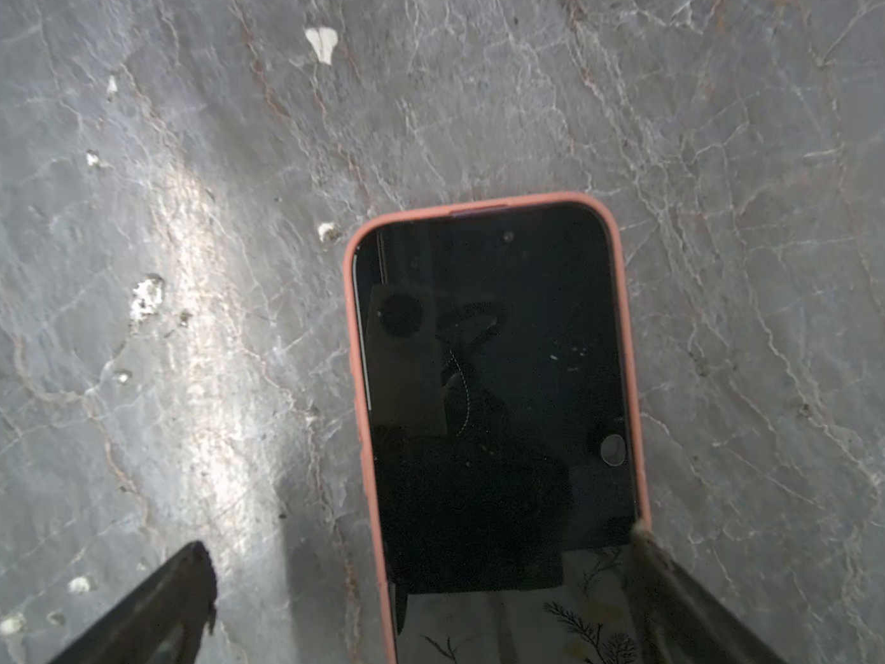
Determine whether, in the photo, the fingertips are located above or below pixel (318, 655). above
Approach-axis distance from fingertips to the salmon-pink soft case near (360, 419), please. 1.2 in
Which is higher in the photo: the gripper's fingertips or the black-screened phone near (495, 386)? the black-screened phone near (495, 386)
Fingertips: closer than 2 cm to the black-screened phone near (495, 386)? no
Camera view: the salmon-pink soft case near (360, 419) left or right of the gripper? left
